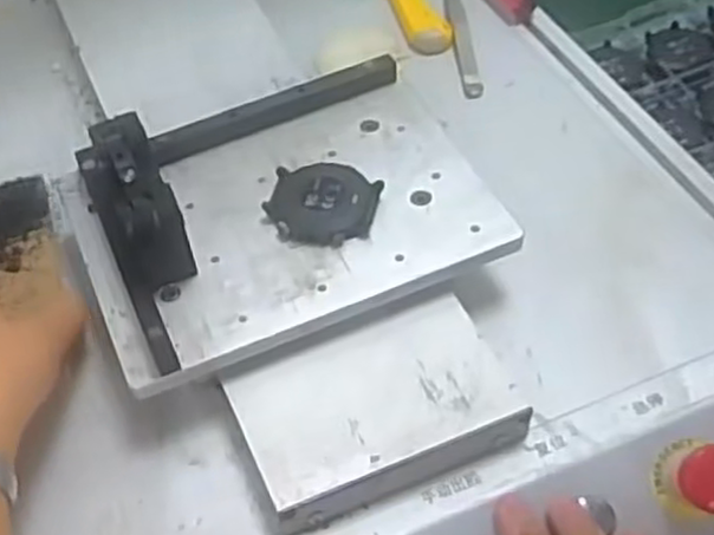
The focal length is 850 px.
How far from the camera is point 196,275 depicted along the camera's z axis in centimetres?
40.6

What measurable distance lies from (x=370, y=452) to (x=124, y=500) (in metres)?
0.115

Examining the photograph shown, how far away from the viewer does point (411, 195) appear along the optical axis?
436 mm

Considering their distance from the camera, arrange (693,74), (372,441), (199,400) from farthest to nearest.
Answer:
(693,74) > (199,400) > (372,441)

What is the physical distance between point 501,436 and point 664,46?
1.529 feet

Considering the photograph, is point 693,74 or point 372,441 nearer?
point 372,441

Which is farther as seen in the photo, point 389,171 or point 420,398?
point 389,171

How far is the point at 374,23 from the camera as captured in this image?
583mm

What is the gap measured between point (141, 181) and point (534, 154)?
233mm

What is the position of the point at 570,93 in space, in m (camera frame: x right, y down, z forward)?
(0.124, -0.100, 0.536)

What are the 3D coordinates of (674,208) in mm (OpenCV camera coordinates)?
(166, -29, 480)

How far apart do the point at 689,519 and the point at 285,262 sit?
0.715 ft

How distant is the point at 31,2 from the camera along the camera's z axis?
0.622 m

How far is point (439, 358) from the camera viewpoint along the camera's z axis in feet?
1.298

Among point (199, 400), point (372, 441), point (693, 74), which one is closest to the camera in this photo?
point (372, 441)

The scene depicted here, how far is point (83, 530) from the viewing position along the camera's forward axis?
36.1 cm

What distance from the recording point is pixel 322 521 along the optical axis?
36.2 centimetres

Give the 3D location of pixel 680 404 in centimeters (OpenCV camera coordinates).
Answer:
(14.7, 6.5, 40.5)

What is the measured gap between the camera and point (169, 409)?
0.403 metres

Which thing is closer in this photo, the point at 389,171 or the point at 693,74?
the point at 389,171

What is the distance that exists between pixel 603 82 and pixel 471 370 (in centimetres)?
23.8

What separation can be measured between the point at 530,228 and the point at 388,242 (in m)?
0.099

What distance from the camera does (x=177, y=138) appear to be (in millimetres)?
448
